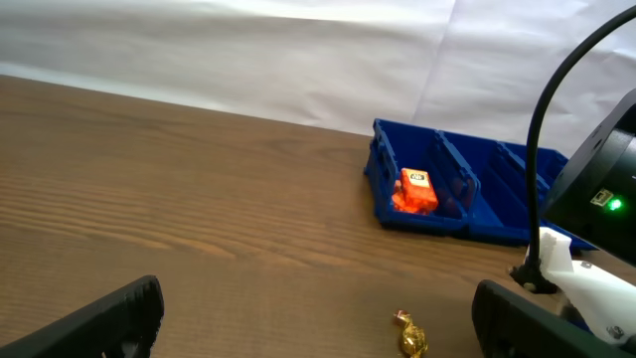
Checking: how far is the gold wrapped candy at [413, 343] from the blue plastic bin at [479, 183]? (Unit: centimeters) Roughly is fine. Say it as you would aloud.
twenty centimetres
